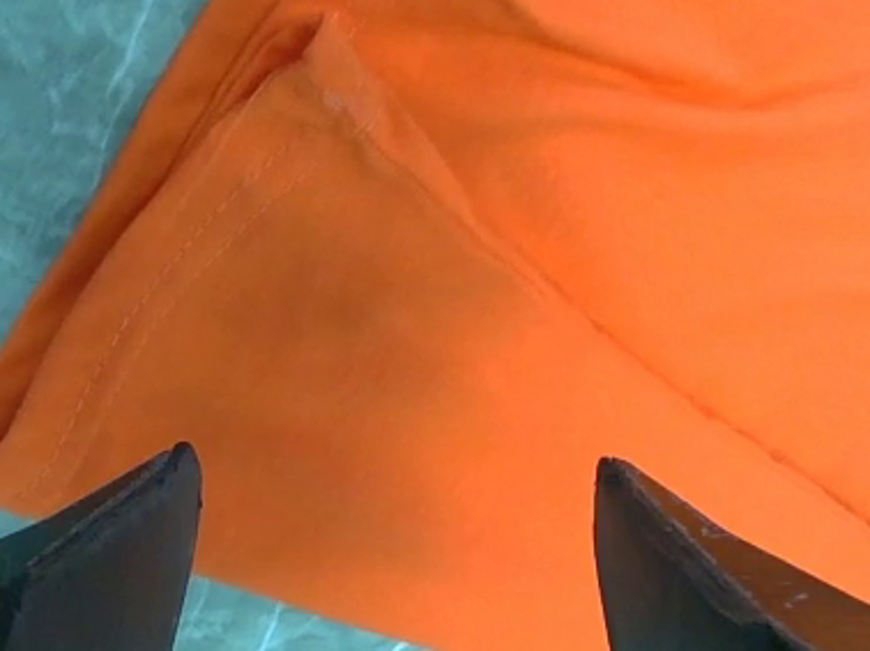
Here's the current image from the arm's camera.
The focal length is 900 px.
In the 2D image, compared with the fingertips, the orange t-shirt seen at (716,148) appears higher.
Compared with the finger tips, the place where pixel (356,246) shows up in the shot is higher.
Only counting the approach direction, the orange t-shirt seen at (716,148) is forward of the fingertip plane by 0.125 metres.
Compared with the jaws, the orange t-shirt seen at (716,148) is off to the right.
